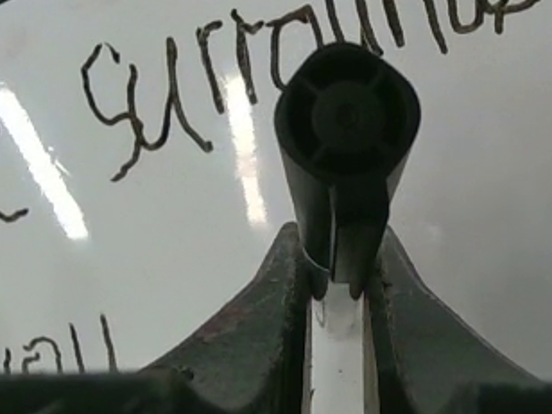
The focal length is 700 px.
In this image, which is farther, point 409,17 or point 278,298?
point 409,17

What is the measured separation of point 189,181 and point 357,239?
0.443ft

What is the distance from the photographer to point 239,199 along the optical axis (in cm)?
22.2

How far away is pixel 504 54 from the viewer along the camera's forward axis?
182 millimetres

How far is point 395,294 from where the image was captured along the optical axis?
10.5cm

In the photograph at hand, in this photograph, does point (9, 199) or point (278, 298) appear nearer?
point (278, 298)

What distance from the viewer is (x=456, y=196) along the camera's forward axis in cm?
20.0

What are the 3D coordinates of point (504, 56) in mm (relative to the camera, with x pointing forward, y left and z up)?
(182, -62, 41)

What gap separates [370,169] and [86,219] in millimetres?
180

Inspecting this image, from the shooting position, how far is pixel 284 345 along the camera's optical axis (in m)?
0.09

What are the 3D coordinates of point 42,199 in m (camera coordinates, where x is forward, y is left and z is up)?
(0.244, 0.077, 0.003)

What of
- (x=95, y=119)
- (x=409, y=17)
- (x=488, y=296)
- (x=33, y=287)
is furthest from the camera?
(x=33, y=287)

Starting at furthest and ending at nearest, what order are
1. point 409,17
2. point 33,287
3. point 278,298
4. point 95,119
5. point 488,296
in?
point 33,287
point 95,119
point 488,296
point 409,17
point 278,298

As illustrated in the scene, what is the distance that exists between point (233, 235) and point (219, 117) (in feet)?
0.13

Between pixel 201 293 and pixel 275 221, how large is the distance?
0.04 meters

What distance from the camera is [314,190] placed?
3.19 inches

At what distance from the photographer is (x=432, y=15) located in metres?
0.18

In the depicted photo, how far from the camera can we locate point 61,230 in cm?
24.5

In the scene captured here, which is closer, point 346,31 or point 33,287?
point 346,31

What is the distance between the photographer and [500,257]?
202mm

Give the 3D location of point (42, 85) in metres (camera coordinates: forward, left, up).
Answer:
(0.230, 0.074, 0.039)

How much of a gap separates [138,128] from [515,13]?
119mm

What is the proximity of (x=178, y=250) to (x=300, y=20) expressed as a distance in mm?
85
